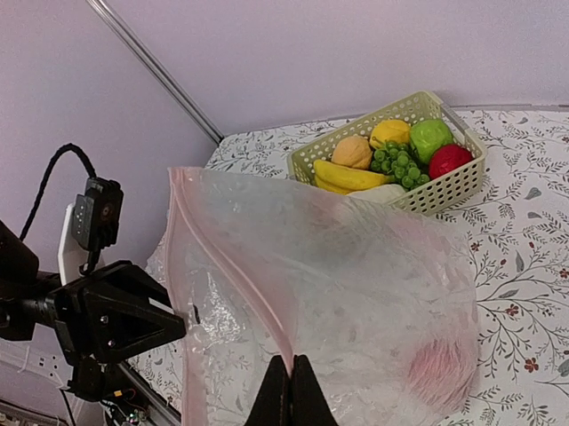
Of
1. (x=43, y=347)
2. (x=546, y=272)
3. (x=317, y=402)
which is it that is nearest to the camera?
(x=317, y=402)

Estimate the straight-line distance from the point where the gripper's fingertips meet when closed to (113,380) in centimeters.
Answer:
62.7

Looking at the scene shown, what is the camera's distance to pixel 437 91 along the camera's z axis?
0.531 metres

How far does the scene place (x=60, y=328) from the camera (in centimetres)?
17.3

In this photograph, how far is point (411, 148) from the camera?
47.9cm

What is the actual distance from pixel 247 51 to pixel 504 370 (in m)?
0.761

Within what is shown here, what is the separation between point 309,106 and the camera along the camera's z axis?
0.721m

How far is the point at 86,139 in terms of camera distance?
2.122ft

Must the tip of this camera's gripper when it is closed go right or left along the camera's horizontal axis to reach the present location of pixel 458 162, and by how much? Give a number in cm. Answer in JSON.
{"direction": "right", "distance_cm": 24.1}

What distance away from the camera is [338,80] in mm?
618

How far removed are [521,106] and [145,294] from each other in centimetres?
66.3

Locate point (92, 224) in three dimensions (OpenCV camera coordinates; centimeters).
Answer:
(-14.2, 1.0, 19.1)

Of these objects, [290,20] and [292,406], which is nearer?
[292,406]

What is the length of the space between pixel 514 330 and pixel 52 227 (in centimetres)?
90.5

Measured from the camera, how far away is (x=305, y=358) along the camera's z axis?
3.42 inches

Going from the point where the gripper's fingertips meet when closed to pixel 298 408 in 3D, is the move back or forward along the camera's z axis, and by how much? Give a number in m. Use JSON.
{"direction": "back", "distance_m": 0.030}

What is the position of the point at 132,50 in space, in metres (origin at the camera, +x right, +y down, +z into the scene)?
(-0.443, -0.467, 0.714)

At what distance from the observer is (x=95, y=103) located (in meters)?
0.656

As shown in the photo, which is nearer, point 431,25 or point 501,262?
point 501,262

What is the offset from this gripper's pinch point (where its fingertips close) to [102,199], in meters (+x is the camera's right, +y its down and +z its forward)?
(-0.136, -0.061, 0.102)

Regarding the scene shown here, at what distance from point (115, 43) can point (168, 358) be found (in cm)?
82.2

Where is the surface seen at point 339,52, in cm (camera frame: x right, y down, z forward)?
(10.8, -32.4, 55.5)

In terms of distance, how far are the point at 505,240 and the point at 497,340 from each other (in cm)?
14.0

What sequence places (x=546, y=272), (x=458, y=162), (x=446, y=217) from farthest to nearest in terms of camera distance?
(x=446, y=217)
(x=458, y=162)
(x=546, y=272)

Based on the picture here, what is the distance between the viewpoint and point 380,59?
52.7 centimetres

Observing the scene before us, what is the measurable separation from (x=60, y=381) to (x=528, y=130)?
0.969 metres

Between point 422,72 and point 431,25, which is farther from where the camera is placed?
point 422,72
